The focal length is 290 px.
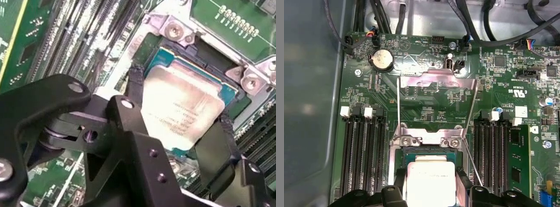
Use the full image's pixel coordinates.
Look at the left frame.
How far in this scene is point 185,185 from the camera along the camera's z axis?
189 millimetres

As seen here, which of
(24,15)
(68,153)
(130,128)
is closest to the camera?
(130,128)

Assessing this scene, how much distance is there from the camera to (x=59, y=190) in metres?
0.211

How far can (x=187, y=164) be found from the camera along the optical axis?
17.4 cm

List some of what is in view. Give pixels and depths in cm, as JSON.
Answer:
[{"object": "cpu", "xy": [183, 112], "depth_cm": 14.8}]

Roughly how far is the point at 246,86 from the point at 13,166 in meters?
0.115

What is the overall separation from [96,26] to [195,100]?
0.197 feet

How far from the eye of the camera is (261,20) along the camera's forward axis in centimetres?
13.1

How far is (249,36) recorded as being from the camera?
0.445ft

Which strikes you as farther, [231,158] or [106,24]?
[106,24]

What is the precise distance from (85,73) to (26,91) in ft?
0.214

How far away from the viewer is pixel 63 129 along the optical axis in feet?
0.337

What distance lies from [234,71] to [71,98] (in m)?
0.085

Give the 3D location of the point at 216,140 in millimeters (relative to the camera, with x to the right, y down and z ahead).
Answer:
(39, 18, 138)

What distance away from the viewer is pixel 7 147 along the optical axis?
69mm

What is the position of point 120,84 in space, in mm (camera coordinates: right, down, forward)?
(-9, -10, 158)

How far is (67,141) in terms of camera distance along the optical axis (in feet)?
0.344
